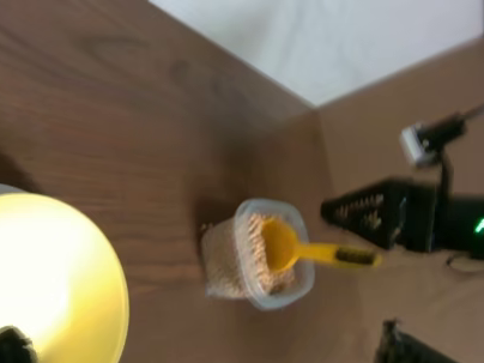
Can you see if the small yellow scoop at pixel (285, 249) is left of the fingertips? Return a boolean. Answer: false
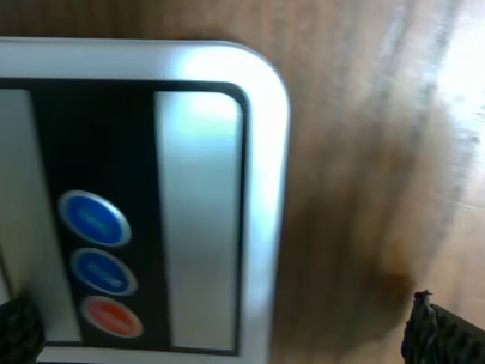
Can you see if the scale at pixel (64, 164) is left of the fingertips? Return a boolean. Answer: true
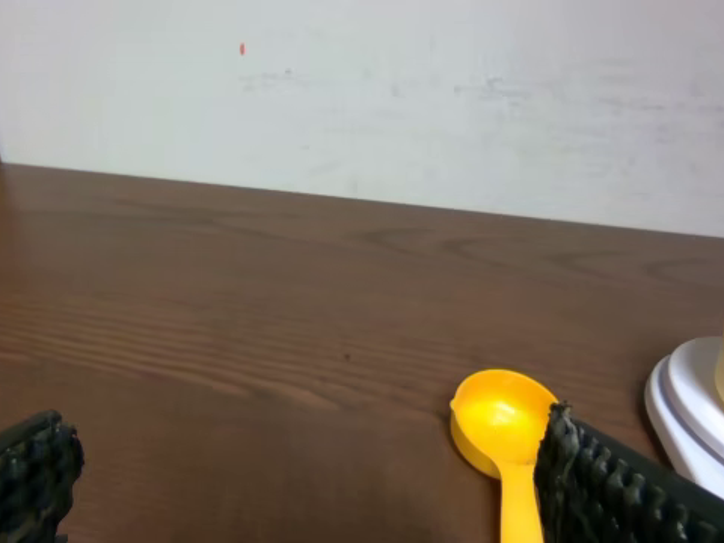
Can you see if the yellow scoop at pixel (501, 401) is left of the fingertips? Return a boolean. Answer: false
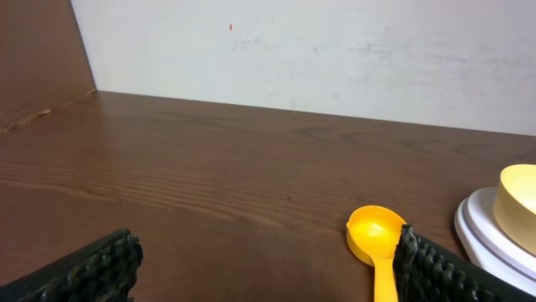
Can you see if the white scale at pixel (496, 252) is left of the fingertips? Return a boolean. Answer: false
